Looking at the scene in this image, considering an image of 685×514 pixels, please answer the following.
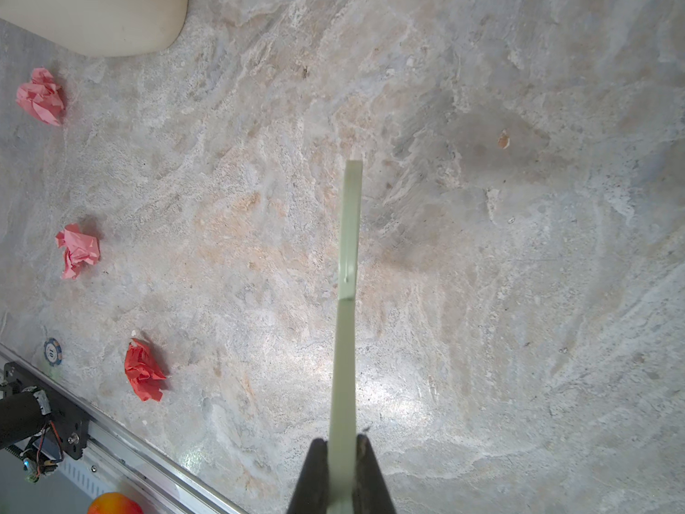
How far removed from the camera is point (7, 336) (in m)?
0.485

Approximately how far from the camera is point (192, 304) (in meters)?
0.345

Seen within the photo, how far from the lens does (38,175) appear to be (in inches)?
17.11

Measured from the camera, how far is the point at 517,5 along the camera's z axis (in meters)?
0.233

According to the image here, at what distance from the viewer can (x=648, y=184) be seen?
0.210m

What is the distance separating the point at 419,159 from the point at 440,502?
0.893 feet

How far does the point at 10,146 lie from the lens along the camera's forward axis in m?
0.455

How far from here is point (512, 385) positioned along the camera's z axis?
9.33 inches

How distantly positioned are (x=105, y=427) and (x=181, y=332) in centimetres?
20.9

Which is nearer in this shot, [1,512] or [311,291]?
[311,291]

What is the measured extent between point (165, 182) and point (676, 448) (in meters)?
0.490

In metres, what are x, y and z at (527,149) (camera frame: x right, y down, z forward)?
(0.131, -0.070, 0.232)

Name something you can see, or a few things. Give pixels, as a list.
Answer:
- pale green brush [348, 269]

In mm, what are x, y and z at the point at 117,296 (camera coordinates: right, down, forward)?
(-292, 48, 388)

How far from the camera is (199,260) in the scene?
0.339 metres

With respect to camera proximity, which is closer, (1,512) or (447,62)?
(447,62)

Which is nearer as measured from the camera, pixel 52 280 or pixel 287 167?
pixel 287 167

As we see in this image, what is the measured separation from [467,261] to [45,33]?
440mm
